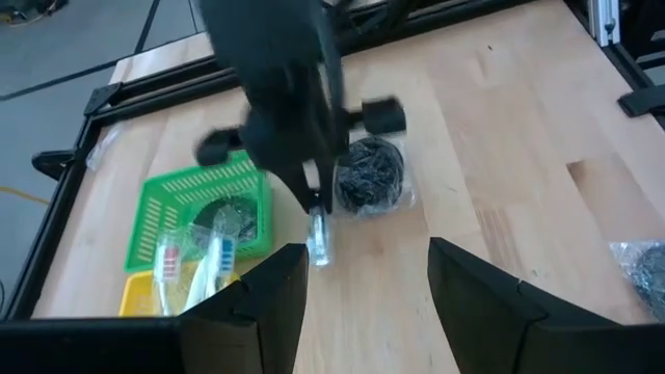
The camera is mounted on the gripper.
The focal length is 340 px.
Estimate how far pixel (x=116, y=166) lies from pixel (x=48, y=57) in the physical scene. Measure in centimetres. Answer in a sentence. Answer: Measured in 3D, the distance from pixel (x=48, y=57) to pixel (x=116, y=166) is 317 centimetres.
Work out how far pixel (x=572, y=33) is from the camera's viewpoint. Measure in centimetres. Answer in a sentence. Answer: From the viewpoint of this photo, pixel (x=572, y=33) is 40 centimetres away.
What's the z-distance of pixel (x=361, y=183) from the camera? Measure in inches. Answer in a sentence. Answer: From the viewpoint of this photo, pixel (x=361, y=183) is 14 inches away.
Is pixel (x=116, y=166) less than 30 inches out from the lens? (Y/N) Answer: Y.
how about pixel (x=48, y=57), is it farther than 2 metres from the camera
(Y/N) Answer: Y.
